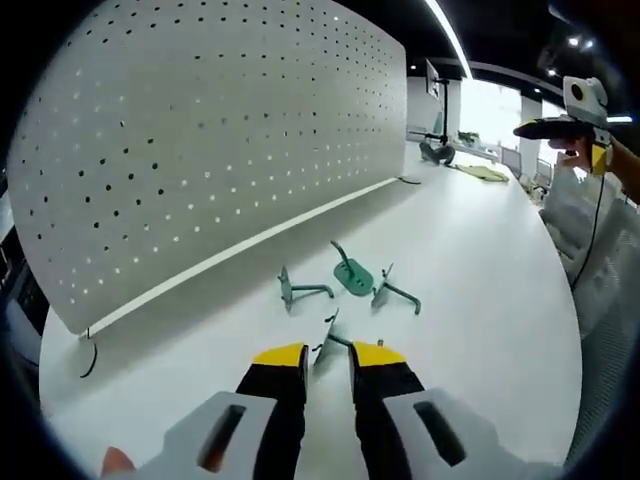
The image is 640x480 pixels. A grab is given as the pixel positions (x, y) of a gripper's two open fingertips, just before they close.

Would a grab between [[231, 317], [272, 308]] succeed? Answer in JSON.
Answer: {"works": false, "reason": "misses"}

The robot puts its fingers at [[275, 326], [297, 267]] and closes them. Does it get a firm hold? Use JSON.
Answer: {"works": true}

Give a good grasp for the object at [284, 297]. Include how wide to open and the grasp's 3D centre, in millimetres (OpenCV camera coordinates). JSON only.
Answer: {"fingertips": [[269, 296], [304, 290]], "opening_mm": 31, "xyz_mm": [-33, 42, 179]}

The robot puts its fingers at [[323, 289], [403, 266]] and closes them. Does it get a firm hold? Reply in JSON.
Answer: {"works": true}

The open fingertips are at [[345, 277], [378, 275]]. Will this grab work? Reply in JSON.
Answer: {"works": false, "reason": "too_narrow"}

